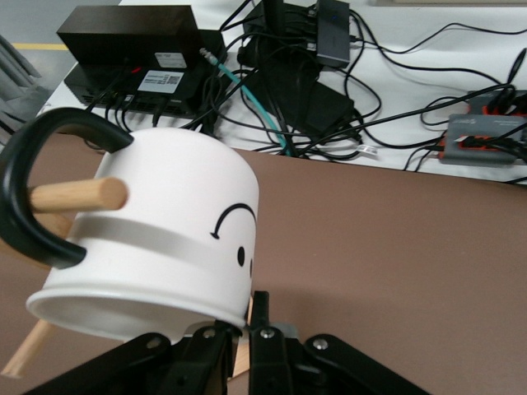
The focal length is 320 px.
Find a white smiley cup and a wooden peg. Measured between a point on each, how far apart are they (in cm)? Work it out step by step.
White smiley cup: at (165, 238), depth ≈ 11.9 cm
Wooden peg: at (79, 196), depth ≈ 10.4 cm
Difference across the image ≈ 2.8 cm
Depth difference = 11.9 - 10.4 = 1.5 cm
Straight-line distance = √(difference across the image² + depth difference²) = √(2.8² + 1.5²) = 3.2 cm
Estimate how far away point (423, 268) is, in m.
0.393
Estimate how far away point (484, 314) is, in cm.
36.0
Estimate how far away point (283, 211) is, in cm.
45.4
